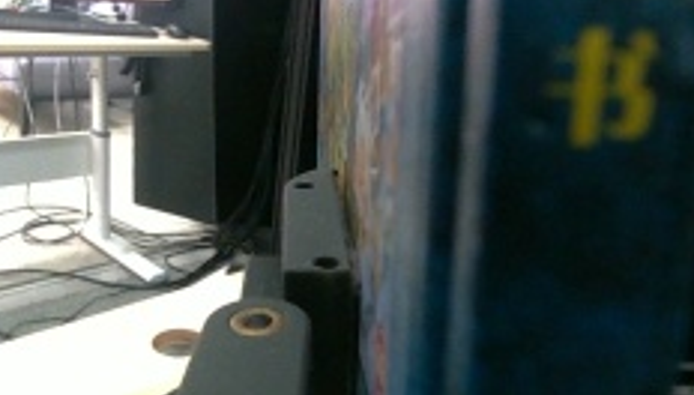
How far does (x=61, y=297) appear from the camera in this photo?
1865 mm

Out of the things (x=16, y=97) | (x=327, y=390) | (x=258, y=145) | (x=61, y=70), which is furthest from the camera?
(x=16, y=97)

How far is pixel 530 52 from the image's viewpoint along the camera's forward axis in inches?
1.64

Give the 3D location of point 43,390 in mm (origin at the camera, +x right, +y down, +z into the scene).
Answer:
(-238, 151, 491)

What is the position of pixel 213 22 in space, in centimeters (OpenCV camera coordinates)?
(-35.3, -45.9, 172.6)

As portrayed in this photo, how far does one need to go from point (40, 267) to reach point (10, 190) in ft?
2.31

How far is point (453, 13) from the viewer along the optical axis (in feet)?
0.14

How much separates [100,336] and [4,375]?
0.291 ft

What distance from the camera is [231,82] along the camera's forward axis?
181.6cm

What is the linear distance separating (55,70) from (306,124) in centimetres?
161.5

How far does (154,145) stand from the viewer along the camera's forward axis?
2.21 metres

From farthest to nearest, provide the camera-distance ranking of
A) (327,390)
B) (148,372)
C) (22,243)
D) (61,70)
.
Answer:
(61,70) > (22,243) > (148,372) > (327,390)

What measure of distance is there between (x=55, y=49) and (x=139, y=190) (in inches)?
34.38

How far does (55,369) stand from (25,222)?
2.03 m

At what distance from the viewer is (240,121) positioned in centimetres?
187.8

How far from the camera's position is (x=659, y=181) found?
1.67 inches

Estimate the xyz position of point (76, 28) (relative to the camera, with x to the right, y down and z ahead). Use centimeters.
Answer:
(-72.8, -45.2, 174.0)

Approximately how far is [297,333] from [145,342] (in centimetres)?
54.2

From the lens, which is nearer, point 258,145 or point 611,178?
point 611,178

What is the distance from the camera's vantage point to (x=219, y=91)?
182.4cm

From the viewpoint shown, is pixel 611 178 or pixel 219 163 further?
pixel 219 163

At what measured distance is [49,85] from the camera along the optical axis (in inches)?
112.83

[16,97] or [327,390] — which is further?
[16,97]
